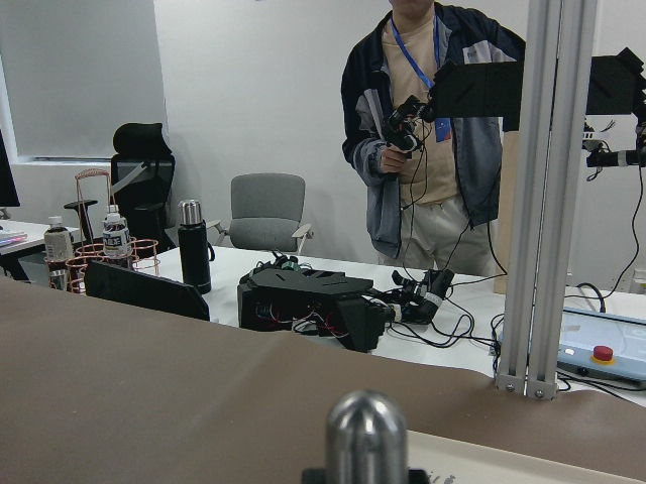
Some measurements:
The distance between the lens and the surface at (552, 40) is 19 inches.
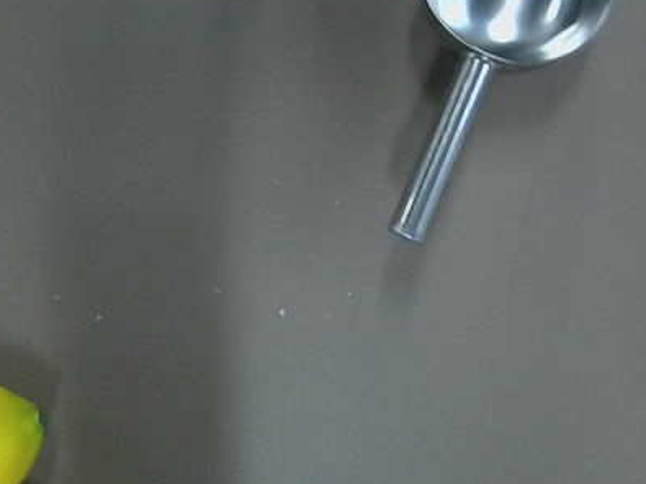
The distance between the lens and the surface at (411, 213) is 14 inches.
